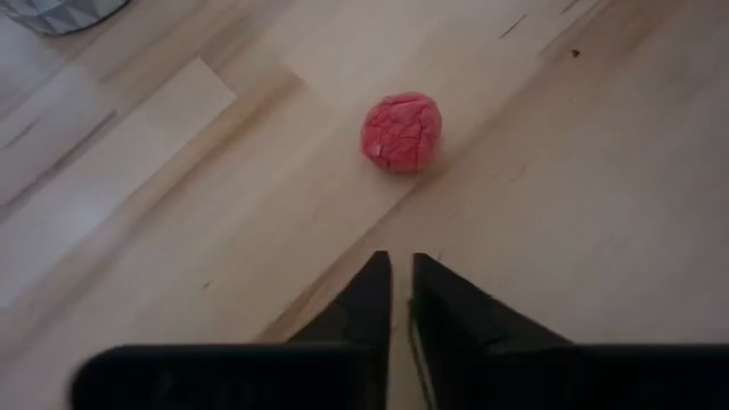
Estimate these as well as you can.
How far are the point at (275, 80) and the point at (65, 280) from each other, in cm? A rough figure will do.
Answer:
around 13 cm
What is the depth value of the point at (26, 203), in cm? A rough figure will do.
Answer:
around 18 cm
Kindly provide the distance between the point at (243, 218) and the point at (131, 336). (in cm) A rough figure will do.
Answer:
around 6 cm
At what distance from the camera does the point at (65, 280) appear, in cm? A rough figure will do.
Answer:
around 16 cm
